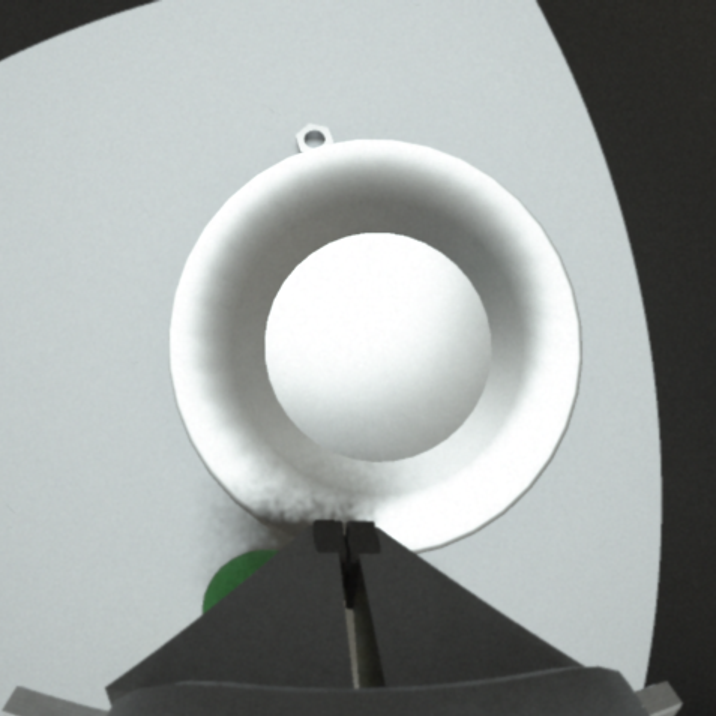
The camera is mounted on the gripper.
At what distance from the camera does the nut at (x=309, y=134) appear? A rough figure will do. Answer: I'd estimate 21 cm.
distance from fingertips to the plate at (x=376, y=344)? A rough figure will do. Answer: It's 12 cm.
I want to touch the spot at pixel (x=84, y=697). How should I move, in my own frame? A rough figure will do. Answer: 14 cm left, 19 cm down and 8 cm forward.
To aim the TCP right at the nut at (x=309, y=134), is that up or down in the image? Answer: Head up to aim at the nut at (x=309, y=134).
